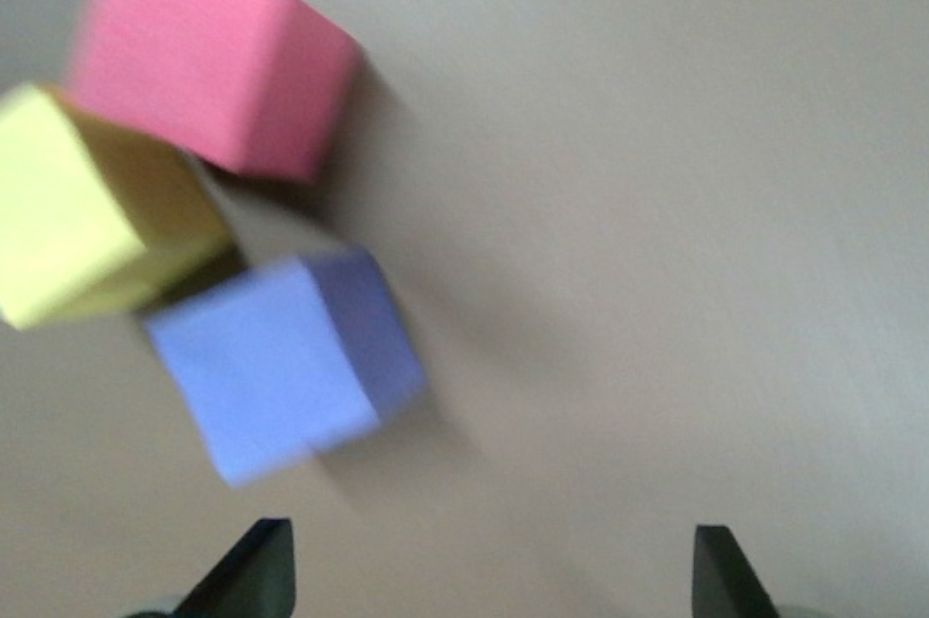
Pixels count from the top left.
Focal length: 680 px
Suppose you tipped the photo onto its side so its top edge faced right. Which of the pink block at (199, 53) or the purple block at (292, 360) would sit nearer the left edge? the purple block
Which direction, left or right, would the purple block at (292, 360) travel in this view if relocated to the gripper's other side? right
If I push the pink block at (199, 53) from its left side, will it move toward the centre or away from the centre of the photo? toward the centre
